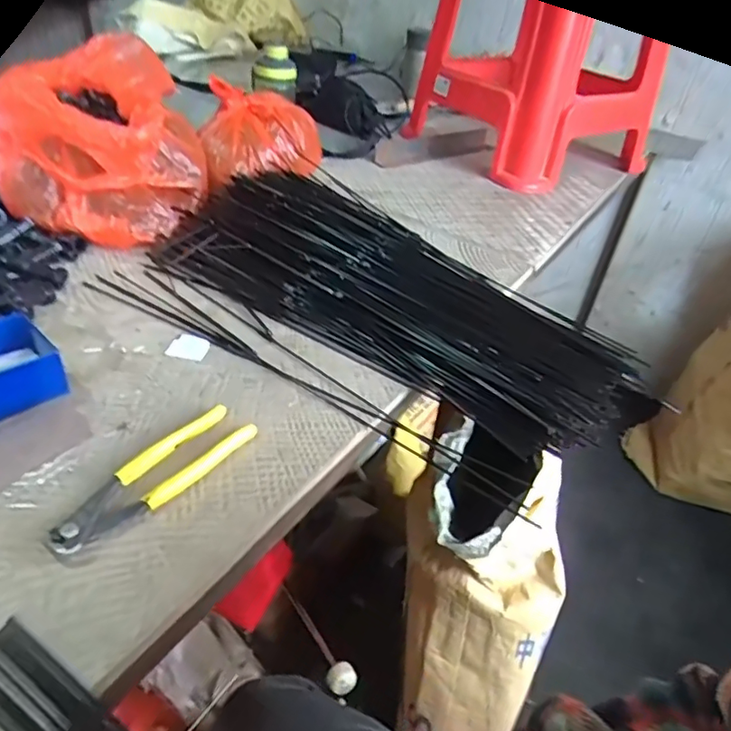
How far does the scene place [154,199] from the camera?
720 mm

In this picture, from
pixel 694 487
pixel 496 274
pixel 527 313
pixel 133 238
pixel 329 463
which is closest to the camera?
pixel 329 463

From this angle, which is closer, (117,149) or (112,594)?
(112,594)

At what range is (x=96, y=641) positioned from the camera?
1.051ft

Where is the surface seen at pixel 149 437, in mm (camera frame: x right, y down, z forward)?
(-181, 61, 460)

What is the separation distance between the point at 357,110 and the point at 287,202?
701 mm

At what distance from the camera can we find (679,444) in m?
1.52

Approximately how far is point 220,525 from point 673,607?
1.31m

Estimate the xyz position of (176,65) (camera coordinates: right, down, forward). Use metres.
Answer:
(-0.627, -0.996, 1.825)

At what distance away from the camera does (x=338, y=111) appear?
4.282 ft

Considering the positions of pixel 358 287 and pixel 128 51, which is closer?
pixel 358 287

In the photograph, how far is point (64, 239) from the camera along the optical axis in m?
0.70

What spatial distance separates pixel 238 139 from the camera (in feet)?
2.72

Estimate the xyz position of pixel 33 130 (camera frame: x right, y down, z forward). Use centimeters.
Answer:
(-39.3, -27.8, 65.1)

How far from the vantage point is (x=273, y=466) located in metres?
0.45

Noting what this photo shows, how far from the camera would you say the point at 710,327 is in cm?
175.9

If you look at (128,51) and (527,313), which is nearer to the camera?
(527,313)

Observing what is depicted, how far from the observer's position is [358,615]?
116.3cm

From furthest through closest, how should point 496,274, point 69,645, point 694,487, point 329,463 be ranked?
point 694,487 > point 496,274 > point 329,463 > point 69,645

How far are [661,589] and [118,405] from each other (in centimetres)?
136.7

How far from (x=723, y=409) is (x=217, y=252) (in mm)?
1362

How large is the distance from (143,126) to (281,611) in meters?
0.90

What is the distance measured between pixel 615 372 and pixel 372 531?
0.78 metres
